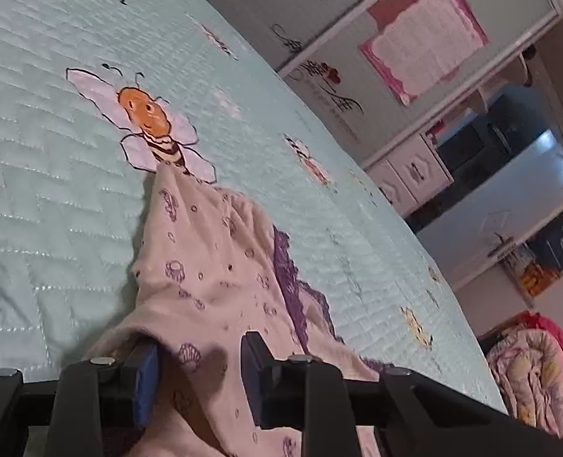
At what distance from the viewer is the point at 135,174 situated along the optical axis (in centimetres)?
26.7

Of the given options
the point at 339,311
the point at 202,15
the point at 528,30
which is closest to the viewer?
the point at 339,311

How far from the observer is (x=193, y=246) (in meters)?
0.253

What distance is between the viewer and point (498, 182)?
3242 mm

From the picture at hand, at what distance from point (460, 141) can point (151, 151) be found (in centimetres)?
343.8

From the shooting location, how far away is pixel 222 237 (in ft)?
0.941

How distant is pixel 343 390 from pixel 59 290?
12.2cm

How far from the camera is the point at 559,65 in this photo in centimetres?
248.6

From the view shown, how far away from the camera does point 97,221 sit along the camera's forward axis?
208 mm

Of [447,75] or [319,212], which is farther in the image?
[447,75]

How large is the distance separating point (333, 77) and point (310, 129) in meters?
1.290

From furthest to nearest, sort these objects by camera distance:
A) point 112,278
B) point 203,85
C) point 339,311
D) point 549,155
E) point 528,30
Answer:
1. point 549,155
2. point 528,30
3. point 203,85
4. point 339,311
5. point 112,278

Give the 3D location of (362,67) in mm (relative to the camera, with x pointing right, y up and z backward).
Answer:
(432, 811, -2173)

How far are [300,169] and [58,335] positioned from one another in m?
0.561

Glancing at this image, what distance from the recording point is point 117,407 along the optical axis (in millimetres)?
89

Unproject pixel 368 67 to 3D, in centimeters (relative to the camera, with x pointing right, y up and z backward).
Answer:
(46.8, 81.3, -217.6)

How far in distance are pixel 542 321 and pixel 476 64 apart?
1351mm

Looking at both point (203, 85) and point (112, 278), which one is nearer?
point (112, 278)

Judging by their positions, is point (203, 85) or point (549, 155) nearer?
point (203, 85)

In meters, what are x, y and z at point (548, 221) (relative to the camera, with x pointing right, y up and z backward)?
(1.754, 0.048, -2.553)

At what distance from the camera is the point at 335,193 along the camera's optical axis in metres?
0.808

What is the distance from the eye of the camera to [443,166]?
97.64 inches

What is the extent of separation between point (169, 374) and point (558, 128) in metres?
3.802
